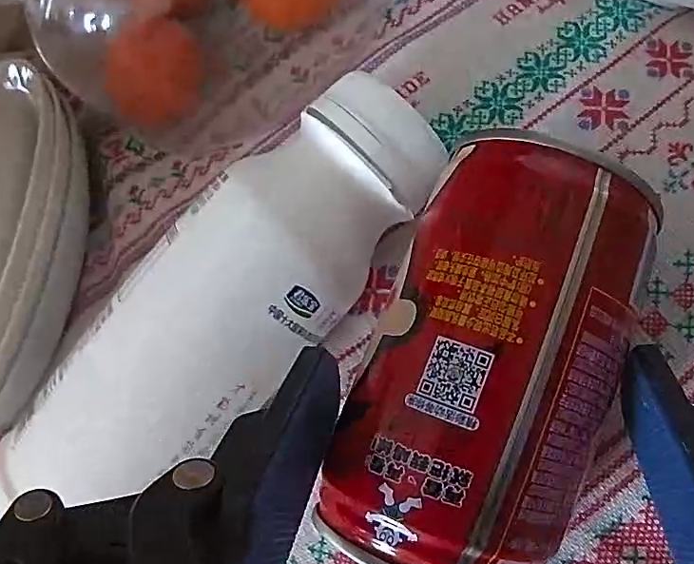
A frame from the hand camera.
- Would you say the surface at <378, 170> or the surface at <616, 255> is farther from the camera?
- the surface at <378, 170>
- Between the surface at <685, 429> and the surface at <138, 214>, how much farther out is the latter? Use centimetres.
- 13.7 cm
- What is the Euclidean distance between the surface at <685, 429> and the surface at <616, 255>? Use centimetres.
- 4.0 cm
- Along the viewing direction, how far away is the surface at <360, 557>? Use centimetres.
- 10.1 cm
- distance camera the surface at <564, 517>
Use centimetres.
- 10.0 cm
- For this image, determine the depth of the surface at <471, 359>. Use centimetres.
- 10.0 cm
